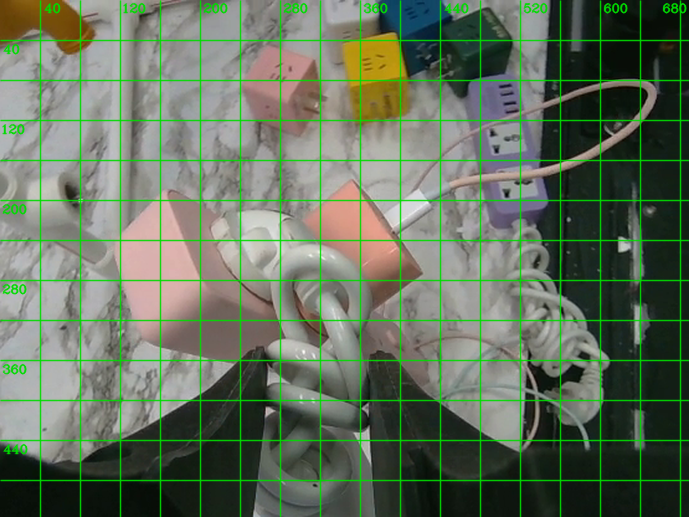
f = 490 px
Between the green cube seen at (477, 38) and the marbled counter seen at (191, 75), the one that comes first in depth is the green cube.
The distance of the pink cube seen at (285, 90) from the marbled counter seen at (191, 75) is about 6.7 inches.
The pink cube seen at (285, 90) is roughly 3.3 inches across.
